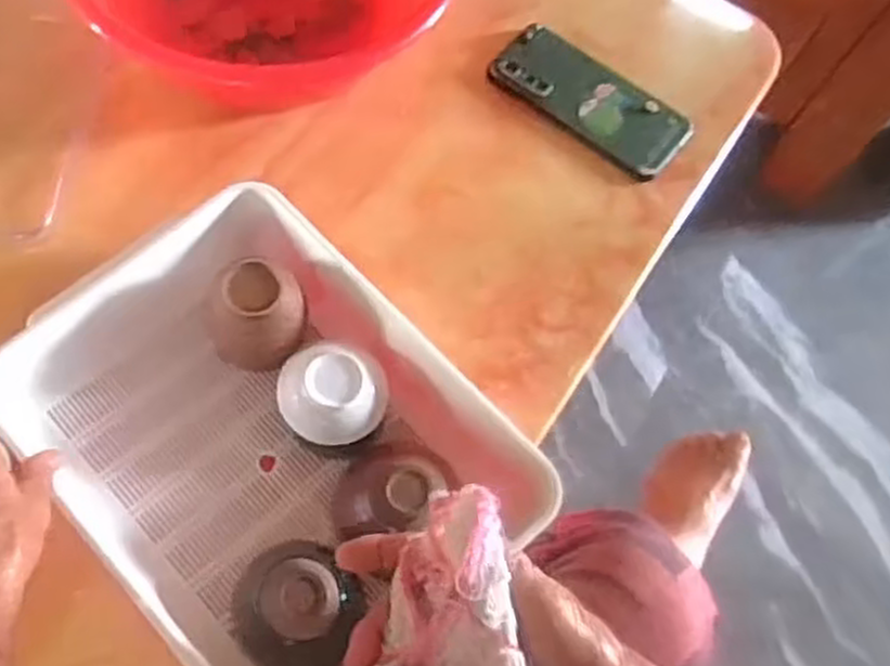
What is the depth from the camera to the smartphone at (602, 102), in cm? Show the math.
Edges: (506, 44), (673, 158)
Physical size across the line of sight ≈ 16.9 cm
Size in pixels = √((673 − 506)² + (158 − 44)²) = 202 px
Focal length ≈ 870 px
Distance from the camera = focal length × physical size / size in pixels = 870 × 16.9 / 202 = 72.8 cm
